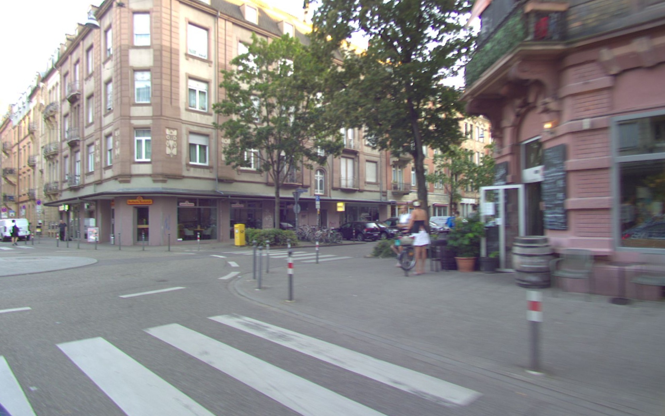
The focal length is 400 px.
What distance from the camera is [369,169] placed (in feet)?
129

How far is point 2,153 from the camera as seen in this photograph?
5986cm

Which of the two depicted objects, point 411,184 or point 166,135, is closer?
point 166,135

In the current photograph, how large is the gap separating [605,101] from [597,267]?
286 cm

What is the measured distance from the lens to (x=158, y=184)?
78.3 feet

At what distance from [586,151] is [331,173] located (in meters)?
28.1

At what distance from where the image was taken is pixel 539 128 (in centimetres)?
915

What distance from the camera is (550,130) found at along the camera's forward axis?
8.22 metres

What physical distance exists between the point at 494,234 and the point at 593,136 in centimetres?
324

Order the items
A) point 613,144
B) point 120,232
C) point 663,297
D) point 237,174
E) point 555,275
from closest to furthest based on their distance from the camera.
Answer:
point 663,297, point 613,144, point 555,275, point 120,232, point 237,174

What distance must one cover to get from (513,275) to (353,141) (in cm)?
2881

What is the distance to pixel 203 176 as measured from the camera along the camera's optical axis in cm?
2604

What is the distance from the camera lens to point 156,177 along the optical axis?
935 inches

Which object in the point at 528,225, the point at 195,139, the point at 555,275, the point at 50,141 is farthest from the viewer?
the point at 50,141

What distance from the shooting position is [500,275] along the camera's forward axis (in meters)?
9.14

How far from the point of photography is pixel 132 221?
2375 cm

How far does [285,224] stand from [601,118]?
27.3 metres

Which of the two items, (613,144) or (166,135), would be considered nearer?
(613,144)

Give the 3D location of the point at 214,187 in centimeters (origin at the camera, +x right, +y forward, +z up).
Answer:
(-801, 2650, 132)

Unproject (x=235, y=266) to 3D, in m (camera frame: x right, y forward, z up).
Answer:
(-3.40, 13.61, -1.98)

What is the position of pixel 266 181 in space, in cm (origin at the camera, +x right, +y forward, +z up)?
(-500, 2985, 197)

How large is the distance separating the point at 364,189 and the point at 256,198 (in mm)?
13608

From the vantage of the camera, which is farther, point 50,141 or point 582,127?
point 50,141
